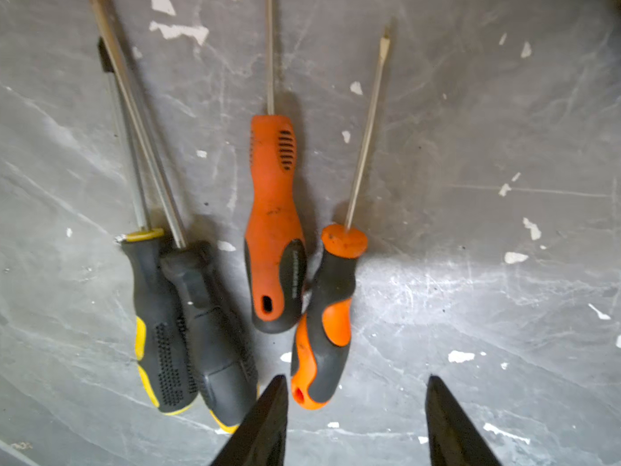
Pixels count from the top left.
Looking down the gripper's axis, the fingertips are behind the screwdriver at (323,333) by 1.4 inches.
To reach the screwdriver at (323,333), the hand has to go left.
